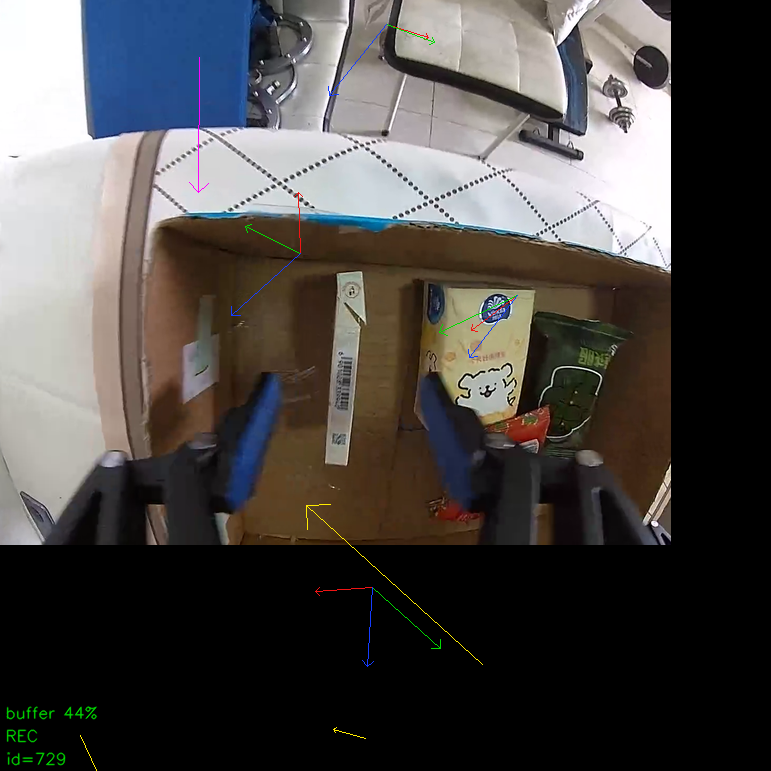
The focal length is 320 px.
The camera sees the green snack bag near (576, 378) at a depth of 0.168 m.
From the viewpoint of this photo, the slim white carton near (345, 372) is 0.153 m away.
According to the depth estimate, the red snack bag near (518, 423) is 0.172 m from the camera.
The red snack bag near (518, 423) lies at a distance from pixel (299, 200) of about 0.216 m.
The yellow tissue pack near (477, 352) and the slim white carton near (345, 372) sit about 0.079 m from each other.
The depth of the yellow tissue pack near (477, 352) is 0.168 m.
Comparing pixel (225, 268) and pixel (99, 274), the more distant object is pixel (99, 274).
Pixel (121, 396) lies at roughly 0.219 m from the camera.
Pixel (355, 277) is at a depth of 0.154 m.
